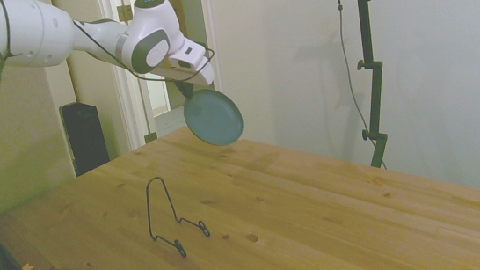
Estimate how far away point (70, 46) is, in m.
0.567
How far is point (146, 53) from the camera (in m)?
0.724
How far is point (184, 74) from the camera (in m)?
0.903
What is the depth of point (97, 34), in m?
0.756
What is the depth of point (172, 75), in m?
0.928
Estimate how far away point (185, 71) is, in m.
0.893
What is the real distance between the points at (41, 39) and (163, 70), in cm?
42.4
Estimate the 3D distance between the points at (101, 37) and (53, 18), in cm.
22.5
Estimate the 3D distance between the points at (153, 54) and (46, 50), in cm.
24.4
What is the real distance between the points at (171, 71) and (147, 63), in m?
0.179
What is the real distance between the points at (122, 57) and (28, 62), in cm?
21.7
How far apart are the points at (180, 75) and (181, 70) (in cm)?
1.9
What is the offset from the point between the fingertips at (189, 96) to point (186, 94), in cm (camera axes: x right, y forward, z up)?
-0.4, -2.5, 0.6
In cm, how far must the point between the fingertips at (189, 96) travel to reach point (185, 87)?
5.8
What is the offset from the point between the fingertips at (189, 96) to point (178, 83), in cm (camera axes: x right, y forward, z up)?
-2.2, -5.3, 3.6
